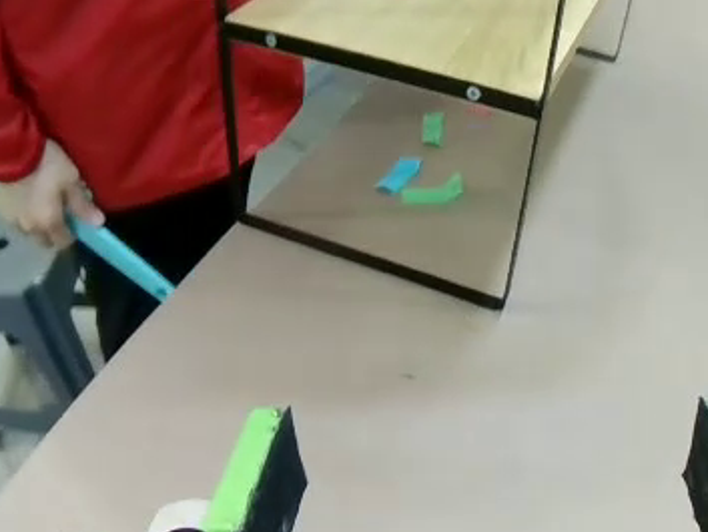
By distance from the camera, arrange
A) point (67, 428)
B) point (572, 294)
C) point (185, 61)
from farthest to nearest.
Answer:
point (185, 61) → point (572, 294) → point (67, 428)

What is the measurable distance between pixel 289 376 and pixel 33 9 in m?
0.394

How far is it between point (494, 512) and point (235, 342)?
0.191 meters

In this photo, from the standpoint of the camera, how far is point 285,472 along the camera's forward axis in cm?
13.5

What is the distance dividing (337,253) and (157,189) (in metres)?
0.303

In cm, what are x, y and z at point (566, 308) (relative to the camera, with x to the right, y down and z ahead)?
(14.1, 2.9, 47.2)

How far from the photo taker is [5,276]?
44.61 inches

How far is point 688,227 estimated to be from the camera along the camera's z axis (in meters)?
0.528

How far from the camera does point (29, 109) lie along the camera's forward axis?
2.048 feet

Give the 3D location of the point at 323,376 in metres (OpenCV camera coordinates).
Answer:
(-0.019, 0.066, 0.437)

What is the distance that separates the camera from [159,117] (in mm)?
689

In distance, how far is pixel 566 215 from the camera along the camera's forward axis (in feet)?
1.769

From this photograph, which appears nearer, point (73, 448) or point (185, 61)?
point (73, 448)

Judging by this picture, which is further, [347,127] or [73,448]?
[347,127]

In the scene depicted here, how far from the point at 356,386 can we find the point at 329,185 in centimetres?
19.4

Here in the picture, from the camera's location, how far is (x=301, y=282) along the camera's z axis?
495 mm

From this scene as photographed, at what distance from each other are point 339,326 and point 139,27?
1.131 feet

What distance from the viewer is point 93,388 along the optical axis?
429mm

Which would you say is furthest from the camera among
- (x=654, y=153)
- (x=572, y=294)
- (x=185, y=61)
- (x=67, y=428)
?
(x=185, y=61)

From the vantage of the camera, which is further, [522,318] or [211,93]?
[211,93]

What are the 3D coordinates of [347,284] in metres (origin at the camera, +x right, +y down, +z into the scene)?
(-0.004, 0.012, 0.492)

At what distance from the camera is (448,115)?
64.4 cm

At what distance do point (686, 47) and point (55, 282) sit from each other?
1023mm
